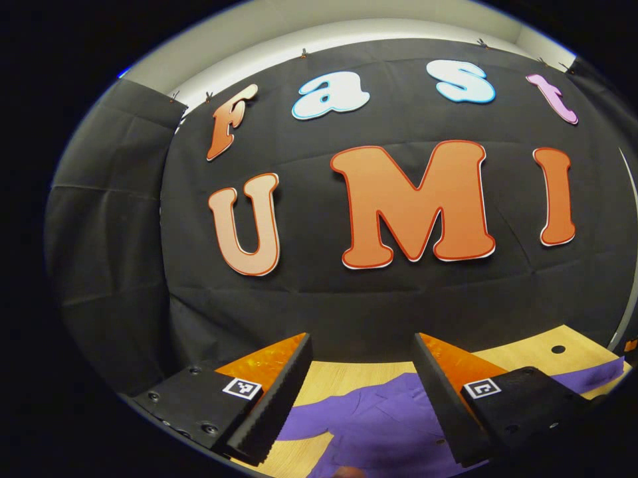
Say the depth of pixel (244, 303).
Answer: I'd say 26.7 inches.
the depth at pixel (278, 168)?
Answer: It's 22.6 inches away.
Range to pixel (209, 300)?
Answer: 29.1 inches, roughly.
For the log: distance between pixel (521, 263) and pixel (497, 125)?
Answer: Just about 16.9 inches.
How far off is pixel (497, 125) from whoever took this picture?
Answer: Around 12.7 inches.
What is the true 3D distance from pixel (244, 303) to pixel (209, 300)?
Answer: approx 7.6 inches
